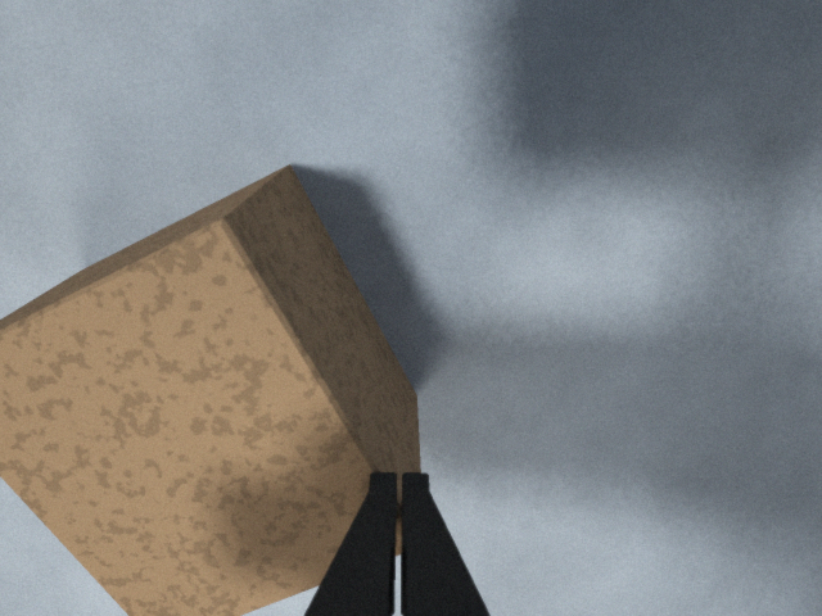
Prompt: The point at (188, 72) within 6 cm of the fingers' ends?
[1] Yes
[2] No
Response: [2] No

Prompt: The box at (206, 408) within 2 cm of the fingers' ends?
[1] No
[2] Yes
Response: [1] No

Prompt: The point at (376, 326) within 4 cm of the fingers' ends?
[1] Yes
[2] No
Response: [2] No

Prompt: The point at (489, 306) within 11 cm of the fingers' ends?
[1] No
[2] Yes
Response: [2] Yes

